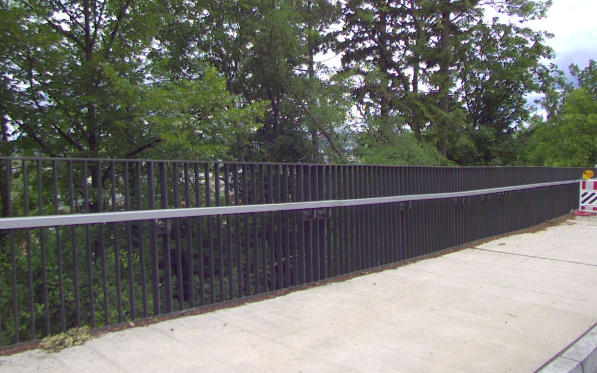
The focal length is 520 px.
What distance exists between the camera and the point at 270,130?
16.1 m

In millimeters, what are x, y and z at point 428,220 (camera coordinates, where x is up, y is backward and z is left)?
(-476, -7909, -1918)

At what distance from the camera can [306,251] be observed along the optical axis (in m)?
14.6

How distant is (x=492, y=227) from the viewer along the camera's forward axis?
10101 mm

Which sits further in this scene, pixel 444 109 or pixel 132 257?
pixel 444 109

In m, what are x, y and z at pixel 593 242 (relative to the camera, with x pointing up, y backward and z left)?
(-0.94, -9.58, -5.11)

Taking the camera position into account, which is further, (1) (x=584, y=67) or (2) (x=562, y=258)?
(1) (x=584, y=67)

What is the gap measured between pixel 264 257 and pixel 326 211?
9879 millimetres

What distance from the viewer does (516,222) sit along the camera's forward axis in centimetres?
1156

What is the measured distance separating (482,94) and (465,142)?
2.10 metres

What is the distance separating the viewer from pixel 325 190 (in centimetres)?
590

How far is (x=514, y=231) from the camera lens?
10843mm

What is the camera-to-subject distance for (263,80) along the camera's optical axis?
15.1 metres

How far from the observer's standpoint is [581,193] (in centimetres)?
1813

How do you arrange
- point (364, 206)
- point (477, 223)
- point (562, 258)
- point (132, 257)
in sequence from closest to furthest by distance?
point (364, 206)
point (562, 258)
point (477, 223)
point (132, 257)

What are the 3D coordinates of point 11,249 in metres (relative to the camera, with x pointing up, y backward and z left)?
(-0.83, -6.74, 3.91)

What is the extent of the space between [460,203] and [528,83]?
1182cm

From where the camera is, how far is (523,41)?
2111cm

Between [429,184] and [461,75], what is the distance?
10280 millimetres

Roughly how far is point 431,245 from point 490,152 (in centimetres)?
1257

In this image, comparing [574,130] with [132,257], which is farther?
[574,130]

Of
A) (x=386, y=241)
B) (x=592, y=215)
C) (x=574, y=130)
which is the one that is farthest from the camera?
(x=574, y=130)

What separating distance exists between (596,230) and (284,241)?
9512 mm
